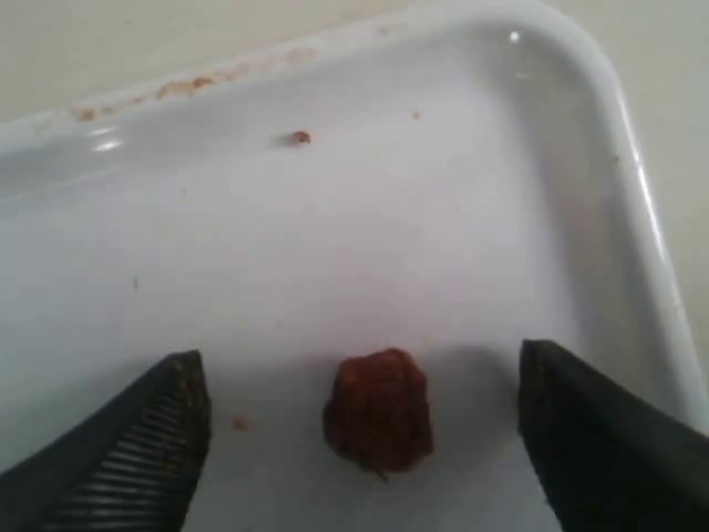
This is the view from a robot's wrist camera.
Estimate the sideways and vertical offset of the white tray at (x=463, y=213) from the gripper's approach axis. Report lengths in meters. 0.024 right, then 0.033 up
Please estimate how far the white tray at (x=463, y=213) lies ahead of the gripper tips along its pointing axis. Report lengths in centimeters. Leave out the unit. 2.1
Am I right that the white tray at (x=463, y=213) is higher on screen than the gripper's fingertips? yes
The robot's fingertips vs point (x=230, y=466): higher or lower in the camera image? higher
